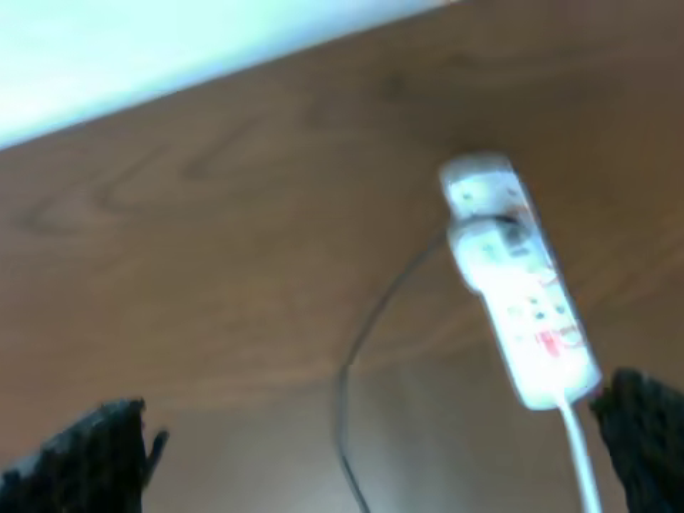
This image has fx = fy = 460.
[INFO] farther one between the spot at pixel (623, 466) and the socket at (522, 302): the socket at (522, 302)
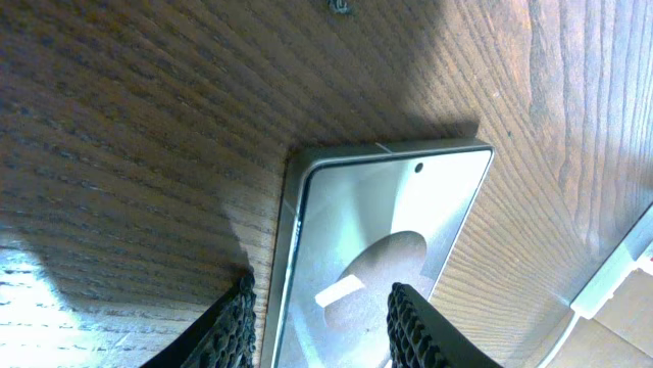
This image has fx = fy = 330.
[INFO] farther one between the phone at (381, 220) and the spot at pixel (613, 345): the spot at pixel (613, 345)
